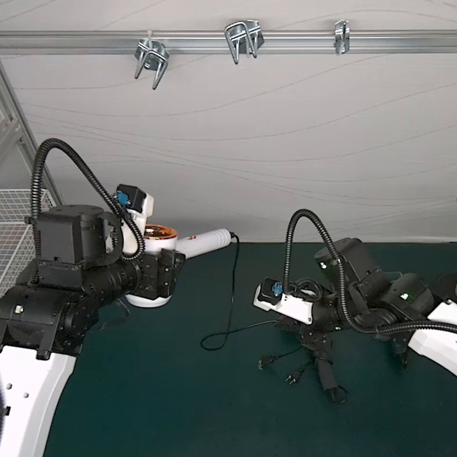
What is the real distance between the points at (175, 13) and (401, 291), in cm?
68.0
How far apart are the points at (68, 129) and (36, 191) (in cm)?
64.6
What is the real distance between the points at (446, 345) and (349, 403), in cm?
47.3
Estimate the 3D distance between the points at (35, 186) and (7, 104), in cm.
63.5
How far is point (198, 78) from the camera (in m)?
0.894
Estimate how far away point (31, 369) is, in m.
0.402
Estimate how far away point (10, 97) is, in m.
0.910
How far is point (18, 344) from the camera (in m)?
0.409
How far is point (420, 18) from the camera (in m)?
0.816
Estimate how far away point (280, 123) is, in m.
1.004
